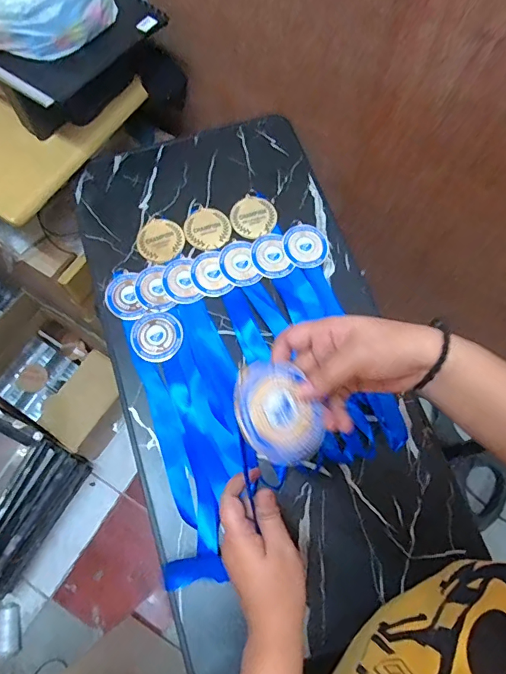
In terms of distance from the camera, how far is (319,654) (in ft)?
1.749

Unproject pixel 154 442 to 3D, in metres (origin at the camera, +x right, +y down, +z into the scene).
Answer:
(-0.134, 0.143, 0.622)

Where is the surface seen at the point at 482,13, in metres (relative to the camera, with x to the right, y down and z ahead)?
(0.267, -0.377, 0.534)

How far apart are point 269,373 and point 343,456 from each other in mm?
309

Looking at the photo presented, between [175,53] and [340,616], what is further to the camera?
[175,53]

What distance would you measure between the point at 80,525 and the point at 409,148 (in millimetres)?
1217

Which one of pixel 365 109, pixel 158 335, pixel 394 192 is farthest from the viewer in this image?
pixel 394 192

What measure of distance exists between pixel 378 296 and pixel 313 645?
765 millimetres

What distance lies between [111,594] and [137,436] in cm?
83.2

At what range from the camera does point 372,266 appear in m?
1.043

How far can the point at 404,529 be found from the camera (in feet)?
1.951

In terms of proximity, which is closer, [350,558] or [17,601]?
[350,558]

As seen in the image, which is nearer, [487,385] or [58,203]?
[487,385]

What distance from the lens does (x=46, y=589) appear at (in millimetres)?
1202

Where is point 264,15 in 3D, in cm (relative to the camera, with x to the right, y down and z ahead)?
(1.8, -48.9, 69.8)

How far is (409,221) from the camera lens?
2.957ft

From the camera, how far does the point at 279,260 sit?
2.348ft

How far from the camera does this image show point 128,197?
0.754m

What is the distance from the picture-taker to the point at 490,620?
271mm

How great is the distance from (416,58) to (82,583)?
53.50 inches

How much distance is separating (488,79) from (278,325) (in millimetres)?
434

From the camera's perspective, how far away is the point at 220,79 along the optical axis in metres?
0.831

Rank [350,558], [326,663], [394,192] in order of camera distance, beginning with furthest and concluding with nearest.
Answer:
1. [394,192]
2. [350,558]
3. [326,663]
